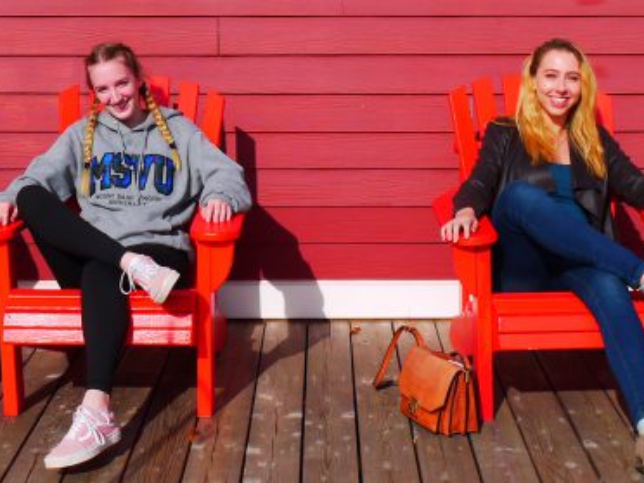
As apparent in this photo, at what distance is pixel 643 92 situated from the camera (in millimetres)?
3863

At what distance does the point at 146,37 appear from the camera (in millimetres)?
3823

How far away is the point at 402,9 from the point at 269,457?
5.28ft

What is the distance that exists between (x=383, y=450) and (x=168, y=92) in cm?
141

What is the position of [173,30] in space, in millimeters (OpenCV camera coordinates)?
(-454, -648, 3817)

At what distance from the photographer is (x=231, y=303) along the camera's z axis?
13.3 ft

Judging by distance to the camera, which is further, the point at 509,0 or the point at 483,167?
the point at 509,0

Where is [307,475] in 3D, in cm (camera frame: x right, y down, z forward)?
(-3, 51, 270)

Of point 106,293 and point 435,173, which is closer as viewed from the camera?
point 106,293

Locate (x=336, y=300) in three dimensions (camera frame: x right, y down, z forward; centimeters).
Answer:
(5, 19, 405)

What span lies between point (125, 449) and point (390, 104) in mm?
1509

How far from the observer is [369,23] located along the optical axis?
3816mm

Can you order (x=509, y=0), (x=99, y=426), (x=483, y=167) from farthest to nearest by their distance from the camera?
(x=509, y=0)
(x=483, y=167)
(x=99, y=426)

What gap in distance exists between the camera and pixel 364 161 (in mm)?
3918

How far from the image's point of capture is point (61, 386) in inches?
132

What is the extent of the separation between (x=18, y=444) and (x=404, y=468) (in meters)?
0.91

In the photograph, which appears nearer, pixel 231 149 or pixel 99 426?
pixel 99 426

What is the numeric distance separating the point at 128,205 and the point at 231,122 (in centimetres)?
70

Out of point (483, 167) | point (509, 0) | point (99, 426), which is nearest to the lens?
point (99, 426)

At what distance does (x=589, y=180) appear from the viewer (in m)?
3.21

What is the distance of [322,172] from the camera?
393 cm

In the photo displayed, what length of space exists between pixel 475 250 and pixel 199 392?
769mm

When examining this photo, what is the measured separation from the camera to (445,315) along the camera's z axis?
13.4 feet
